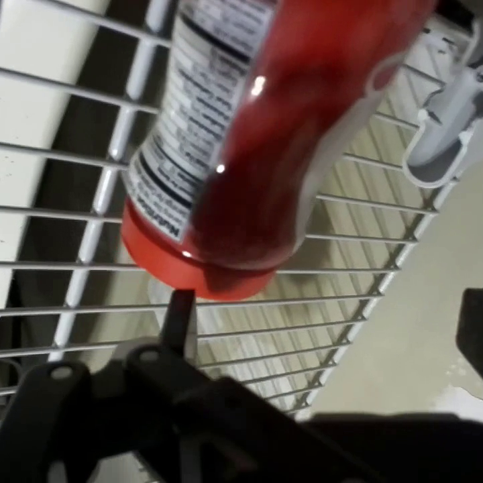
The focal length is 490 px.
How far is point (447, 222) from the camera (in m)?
0.365
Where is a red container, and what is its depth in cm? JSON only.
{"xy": [284, 64], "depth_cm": 13.1}
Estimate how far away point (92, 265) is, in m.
0.218
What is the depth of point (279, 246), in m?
0.171
